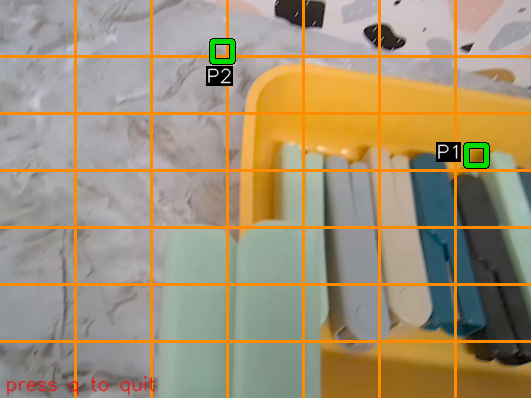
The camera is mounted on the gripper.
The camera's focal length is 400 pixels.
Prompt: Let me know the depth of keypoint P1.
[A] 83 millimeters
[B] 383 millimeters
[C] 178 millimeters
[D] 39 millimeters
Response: [B] 383 millimeters

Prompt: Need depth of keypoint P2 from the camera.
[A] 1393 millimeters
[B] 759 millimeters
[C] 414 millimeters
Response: [C] 414 millimeters

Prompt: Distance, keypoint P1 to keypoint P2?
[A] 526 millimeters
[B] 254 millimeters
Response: [B] 254 millimeters

